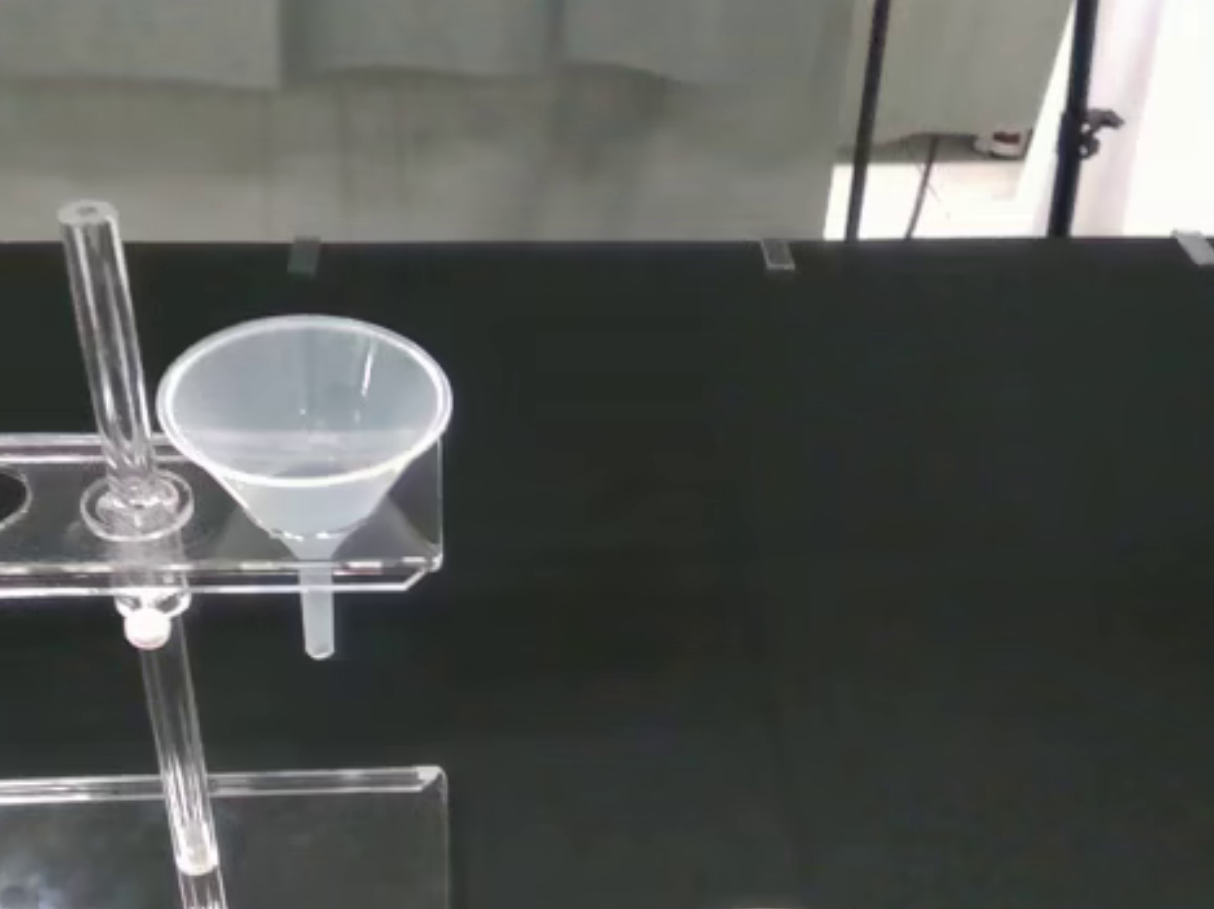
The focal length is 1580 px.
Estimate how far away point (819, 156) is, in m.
1.25
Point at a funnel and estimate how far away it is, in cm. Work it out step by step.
Pixel: (306, 433)
Edges: (244, 512), (445, 381)
Apparent size = sqrt((445 - 244)^2 + (512 - 381)^2) = 240 px
Actual size: about 7.7 cm
Distance from the camera = focal length * actual size / apparent size = 1580 * 7.7 / 240 = 50.7 cm
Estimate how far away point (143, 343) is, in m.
0.94
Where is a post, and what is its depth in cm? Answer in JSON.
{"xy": [125, 371], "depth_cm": 48.4}
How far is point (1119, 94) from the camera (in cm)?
136.4
